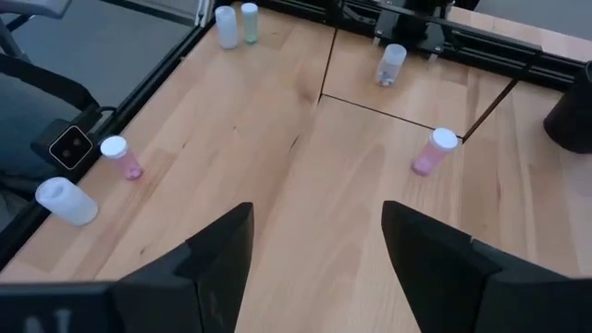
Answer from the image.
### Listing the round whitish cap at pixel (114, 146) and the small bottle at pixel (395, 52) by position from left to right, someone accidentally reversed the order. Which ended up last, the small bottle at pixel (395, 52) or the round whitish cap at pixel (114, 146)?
The round whitish cap

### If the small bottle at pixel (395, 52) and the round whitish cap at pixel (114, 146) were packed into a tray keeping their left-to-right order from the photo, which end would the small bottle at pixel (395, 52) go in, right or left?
Right

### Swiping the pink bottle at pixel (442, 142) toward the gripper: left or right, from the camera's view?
Left

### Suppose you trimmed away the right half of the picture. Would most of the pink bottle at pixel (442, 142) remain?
No

